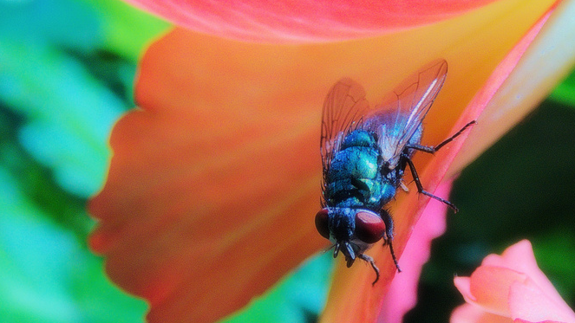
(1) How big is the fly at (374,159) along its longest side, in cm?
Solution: 1.2 centimeters
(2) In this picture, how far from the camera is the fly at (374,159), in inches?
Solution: 3.2 inches
